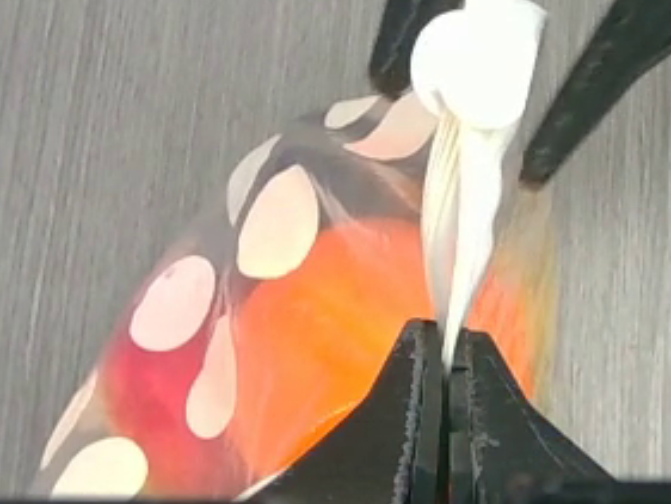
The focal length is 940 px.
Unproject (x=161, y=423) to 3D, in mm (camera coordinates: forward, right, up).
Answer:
(242, -42, -43)

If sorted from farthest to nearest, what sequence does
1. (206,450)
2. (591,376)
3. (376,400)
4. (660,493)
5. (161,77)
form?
1. (161,77)
2. (591,376)
3. (206,450)
4. (376,400)
5. (660,493)

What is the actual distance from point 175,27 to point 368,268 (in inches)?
8.66

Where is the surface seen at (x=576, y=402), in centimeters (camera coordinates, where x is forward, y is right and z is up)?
(36.5, 9.6, -6.0)

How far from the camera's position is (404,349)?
13.3 centimetres

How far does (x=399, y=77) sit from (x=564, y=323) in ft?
0.773

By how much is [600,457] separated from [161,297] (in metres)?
0.191

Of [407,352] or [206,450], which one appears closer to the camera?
[407,352]

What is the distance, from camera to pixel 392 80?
6.23 inches

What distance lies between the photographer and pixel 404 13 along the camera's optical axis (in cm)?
14.9

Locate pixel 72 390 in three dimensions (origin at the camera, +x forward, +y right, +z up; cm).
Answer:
(38.9, -10.2, -5.5)

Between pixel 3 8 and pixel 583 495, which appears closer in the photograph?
pixel 583 495

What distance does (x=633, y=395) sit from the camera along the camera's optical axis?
0.362 meters

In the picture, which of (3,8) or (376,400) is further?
(3,8)

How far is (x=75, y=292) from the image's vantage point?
396 mm

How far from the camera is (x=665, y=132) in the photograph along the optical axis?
38.1 cm

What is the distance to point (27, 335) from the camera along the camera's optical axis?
39.5 cm

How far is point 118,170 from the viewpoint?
0.404 meters

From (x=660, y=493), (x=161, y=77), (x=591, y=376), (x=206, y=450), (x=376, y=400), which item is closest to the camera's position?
(x=660, y=493)

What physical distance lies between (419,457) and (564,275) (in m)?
0.294

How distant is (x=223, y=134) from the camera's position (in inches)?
15.82

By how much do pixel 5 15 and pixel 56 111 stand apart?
0.050 m

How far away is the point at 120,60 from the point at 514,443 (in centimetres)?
35.1
